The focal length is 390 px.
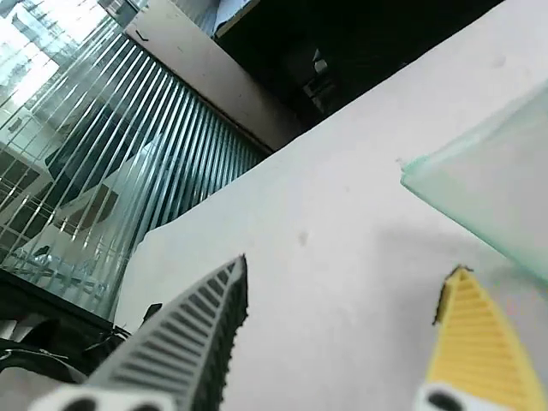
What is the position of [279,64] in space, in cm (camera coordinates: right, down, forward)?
(1.9, -51.4, 141.3)

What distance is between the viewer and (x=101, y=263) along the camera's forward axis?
640 mm

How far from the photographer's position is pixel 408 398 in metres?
0.263

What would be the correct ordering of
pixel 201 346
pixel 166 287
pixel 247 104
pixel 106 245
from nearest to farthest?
pixel 201 346
pixel 166 287
pixel 106 245
pixel 247 104

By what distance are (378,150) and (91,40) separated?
0.736 metres

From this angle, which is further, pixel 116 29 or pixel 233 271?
pixel 116 29

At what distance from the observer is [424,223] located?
13.36 inches

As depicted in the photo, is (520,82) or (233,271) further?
(520,82)

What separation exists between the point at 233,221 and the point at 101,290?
0.845ft

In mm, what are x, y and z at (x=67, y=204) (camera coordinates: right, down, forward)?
(-342, -2, 643)

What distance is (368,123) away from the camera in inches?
18.67

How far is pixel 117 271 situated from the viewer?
65.3cm

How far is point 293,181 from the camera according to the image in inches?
19.80

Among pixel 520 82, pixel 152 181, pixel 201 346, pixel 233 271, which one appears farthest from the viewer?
pixel 152 181

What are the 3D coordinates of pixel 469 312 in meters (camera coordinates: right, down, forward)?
(0.052, 0.029, 0.103)

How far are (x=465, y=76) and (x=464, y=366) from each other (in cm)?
40.8

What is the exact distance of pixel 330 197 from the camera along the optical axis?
43.8cm

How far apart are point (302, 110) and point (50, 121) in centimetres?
94.7

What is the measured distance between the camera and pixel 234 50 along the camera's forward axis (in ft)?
4.451

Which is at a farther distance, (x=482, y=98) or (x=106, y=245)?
(x=106, y=245)

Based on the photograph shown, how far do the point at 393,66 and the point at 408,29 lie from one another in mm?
67

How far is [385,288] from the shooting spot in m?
0.325

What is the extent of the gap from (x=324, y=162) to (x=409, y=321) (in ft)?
0.794
